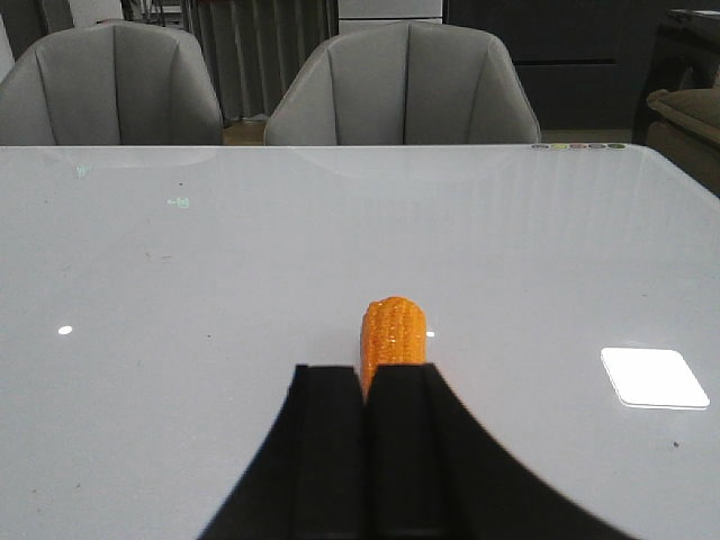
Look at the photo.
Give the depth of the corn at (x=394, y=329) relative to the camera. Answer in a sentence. From the viewpoint of this photo, the corn at (x=394, y=329) is 14.4 in away.
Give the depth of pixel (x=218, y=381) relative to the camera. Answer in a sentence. From the viewpoint of this photo, pixel (x=218, y=381) is 15.4 in away.
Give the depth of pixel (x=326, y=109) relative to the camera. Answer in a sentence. From the viewpoint of this photo, pixel (x=326, y=109) is 39.7 in away.
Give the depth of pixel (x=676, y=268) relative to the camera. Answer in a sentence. From the viewpoint of this photo, pixel (x=676, y=268) is 20.4 in away.
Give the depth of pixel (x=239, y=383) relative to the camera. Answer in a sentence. From the viewpoint of this photo, pixel (x=239, y=383) is 15.3 in away.
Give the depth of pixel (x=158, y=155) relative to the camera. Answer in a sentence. From the viewpoint of this photo, pixel (x=158, y=155) is 34.1 in away.
